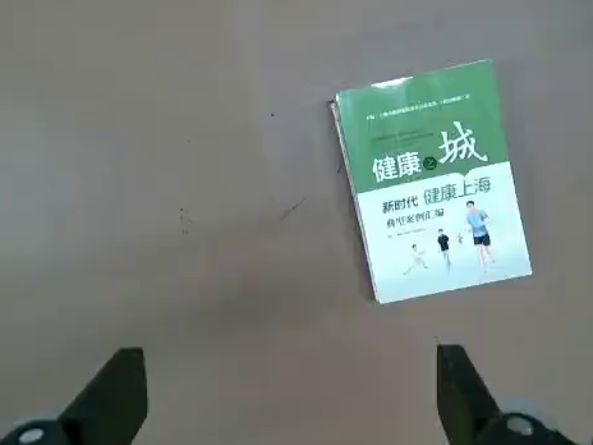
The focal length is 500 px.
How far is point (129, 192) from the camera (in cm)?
58.7
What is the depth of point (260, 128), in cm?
58.3
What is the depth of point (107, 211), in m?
0.589
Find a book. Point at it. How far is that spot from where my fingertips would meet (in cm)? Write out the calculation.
Where the fingertips would meet: pixel (295, 348), depth: about 15.6 cm
Book: pixel (421, 137), depth: about 53.9 cm
Ahead = object depth - fingertip depth = 53.9 - 15.6 = 38.3 cm
Right of the fingertips: about 11.6 cm
Down from the fingertips: about -9.5 cm
Straight-line distance = sqrt(ahead^2 + right^2 + down^2) = sqrt(38.3^2 + 11.6^2 + (-9.5)^2) = 41.1 cm
